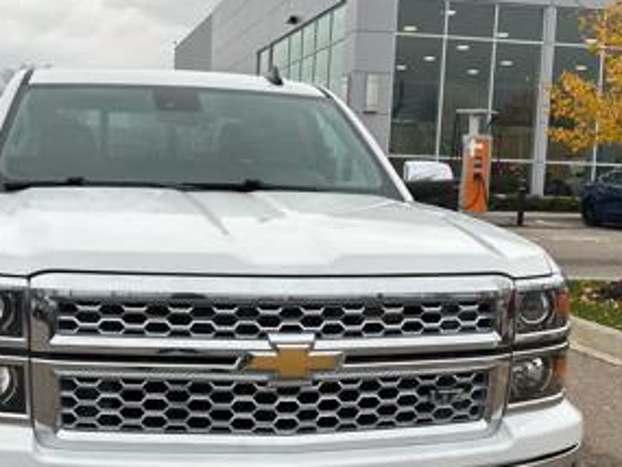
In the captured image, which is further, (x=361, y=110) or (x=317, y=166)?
(x=361, y=110)

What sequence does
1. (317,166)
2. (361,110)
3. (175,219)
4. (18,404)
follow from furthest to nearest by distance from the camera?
(361,110) → (317,166) → (175,219) → (18,404)

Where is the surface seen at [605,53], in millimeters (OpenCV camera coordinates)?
(3256, -1991, 11939)

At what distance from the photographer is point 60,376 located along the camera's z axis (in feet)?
8.33

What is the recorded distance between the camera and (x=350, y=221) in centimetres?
327

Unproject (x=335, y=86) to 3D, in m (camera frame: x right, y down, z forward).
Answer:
(0.66, -4.18, 29.89)

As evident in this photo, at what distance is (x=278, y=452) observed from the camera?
8.50 ft

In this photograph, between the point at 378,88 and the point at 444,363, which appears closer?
the point at 444,363

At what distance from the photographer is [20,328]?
2.53m

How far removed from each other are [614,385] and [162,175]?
4.52 meters

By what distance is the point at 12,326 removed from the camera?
2533mm

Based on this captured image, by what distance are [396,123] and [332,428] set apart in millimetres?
26602

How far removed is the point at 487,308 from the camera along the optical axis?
9.46 feet

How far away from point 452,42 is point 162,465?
27805 millimetres

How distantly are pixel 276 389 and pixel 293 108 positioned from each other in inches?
89.8

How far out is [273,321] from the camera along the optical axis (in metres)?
2.62

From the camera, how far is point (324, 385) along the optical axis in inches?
105

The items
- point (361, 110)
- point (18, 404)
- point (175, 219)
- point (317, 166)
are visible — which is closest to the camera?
point (18, 404)

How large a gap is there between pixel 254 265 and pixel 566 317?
3.49 feet

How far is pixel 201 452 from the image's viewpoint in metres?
2.56

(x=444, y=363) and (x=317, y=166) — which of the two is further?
(x=317, y=166)

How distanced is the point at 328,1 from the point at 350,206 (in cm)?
2838

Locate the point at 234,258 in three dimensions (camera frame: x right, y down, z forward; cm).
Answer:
(-19, 6, 263)
